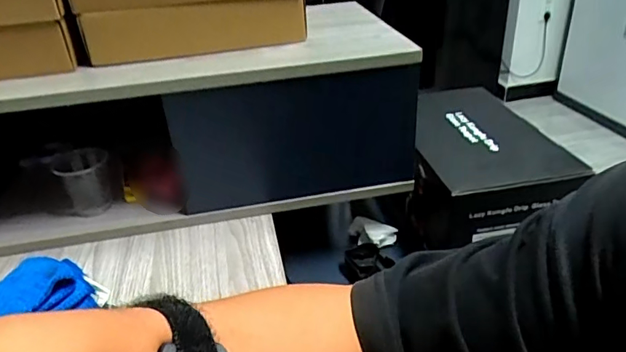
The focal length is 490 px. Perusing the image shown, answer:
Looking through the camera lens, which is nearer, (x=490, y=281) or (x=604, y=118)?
(x=490, y=281)

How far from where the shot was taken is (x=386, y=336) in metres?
0.261

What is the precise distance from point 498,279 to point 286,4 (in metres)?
0.484

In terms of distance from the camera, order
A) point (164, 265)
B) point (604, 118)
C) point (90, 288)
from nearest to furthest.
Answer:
point (90, 288), point (164, 265), point (604, 118)

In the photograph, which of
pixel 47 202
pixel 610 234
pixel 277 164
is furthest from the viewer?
pixel 47 202

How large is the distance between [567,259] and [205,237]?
467mm

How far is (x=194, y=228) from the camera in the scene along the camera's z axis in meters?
0.627

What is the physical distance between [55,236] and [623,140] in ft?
7.114

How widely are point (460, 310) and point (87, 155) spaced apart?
557mm

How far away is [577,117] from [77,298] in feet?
7.520

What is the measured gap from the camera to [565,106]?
2248mm

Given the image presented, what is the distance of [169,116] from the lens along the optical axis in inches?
22.54

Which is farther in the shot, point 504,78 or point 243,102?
point 504,78

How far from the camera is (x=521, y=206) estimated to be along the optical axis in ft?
1.973

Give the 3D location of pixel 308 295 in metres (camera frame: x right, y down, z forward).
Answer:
(-0.003, 0.068, 0.276)

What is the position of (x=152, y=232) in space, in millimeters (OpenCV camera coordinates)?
(-205, 73, 622)

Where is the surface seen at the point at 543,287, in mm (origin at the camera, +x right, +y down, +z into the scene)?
(109, 53, 231)

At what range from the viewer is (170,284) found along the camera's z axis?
54.9cm

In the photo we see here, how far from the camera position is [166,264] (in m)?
0.574

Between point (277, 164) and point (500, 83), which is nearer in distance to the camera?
point (277, 164)

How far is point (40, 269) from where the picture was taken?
0.484 meters

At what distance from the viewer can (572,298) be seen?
22.1 centimetres

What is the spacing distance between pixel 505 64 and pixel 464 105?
4.906ft
